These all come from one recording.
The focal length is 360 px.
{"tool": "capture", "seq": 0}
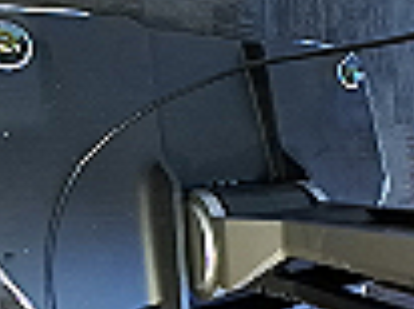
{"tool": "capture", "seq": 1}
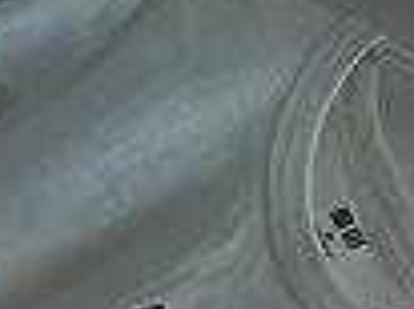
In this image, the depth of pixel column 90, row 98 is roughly 10 inches.
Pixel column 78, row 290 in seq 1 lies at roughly 9 inches from the camera.
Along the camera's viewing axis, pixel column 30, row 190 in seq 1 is 9 inches out.
